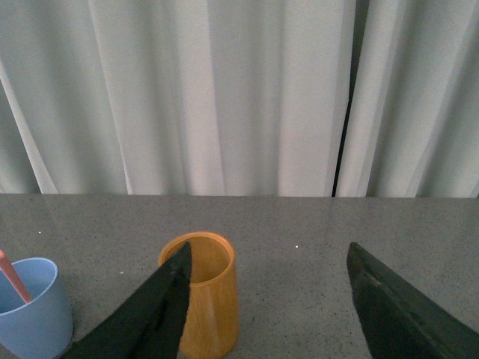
1. Question for the scene: gripper goes 0.06 metres ahead in its facing direction — is the holder at x=206, y=300 still beyond it?
1. Yes 2. No
1. Yes
2. lateral delta fingertips to the blue cup at x=30, y=318
1. 0.219 metres to the right 2. 0.219 metres to the left
2. 0.219 metres to the left
3. Need depth of the blue cup at x=30, y=318 from the camera.
1. 0.522 metres 2. 0.297 metres 3. 0.096 metres 4. 0.169 metres
2. 0.297 metres
4. How long is a straight line from the fingertips to the chopstick at x=13, y=279?
1. 0.268 metres 2. 0.174 metres
1. 0.268 metres
5. In the wrist camera, up or down from the end effector centerline, how far is the holder at x=206, y=300?
1. 0.174 metres up 2. 0.174 metres down
2. 0.174 metres down
